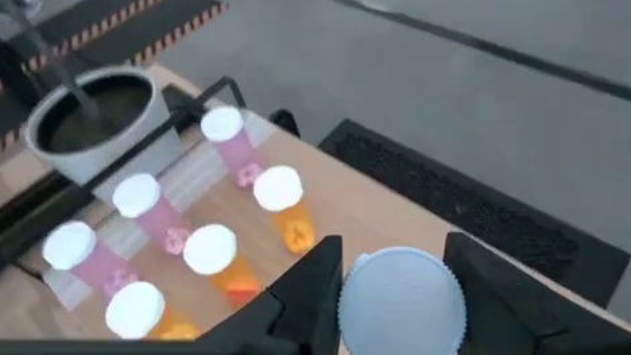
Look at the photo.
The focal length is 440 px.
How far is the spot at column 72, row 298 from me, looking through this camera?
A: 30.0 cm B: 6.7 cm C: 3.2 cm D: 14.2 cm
A
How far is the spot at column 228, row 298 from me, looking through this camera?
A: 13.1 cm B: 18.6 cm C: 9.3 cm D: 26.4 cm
D
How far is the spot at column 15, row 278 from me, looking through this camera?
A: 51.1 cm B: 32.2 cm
A
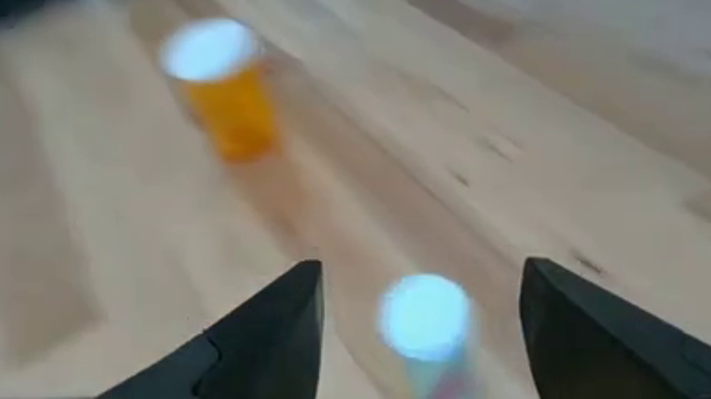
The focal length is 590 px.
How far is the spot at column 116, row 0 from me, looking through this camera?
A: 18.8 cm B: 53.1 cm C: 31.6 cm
B
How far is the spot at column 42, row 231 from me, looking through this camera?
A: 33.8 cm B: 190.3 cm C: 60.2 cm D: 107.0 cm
A
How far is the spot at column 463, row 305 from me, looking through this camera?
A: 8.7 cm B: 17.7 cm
B
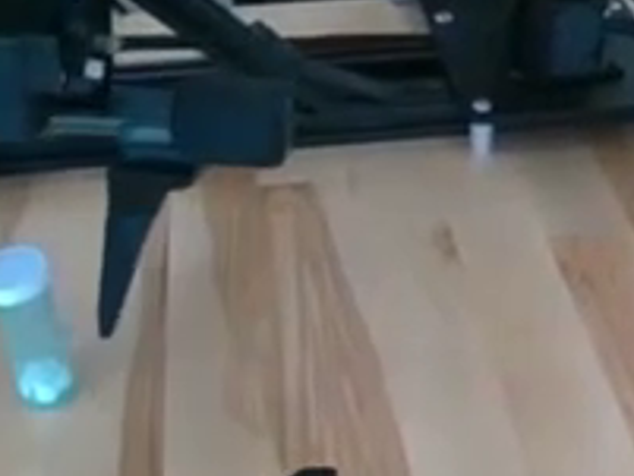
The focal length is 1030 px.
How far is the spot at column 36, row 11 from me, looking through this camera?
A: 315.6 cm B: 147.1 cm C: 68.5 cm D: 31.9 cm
D
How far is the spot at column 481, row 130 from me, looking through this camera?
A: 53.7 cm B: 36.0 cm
A
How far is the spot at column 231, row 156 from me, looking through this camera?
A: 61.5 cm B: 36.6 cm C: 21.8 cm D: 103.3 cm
B
